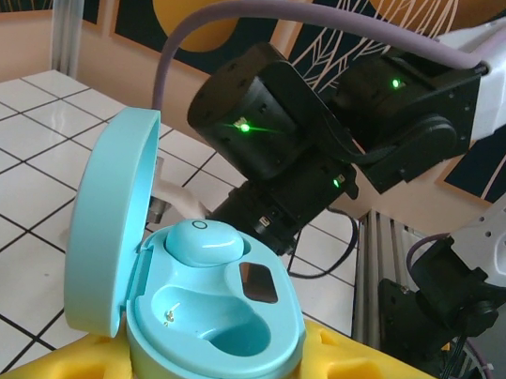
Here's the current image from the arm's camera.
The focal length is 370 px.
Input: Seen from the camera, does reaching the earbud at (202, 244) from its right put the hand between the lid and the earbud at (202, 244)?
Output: no
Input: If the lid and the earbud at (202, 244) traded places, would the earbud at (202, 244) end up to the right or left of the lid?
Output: left
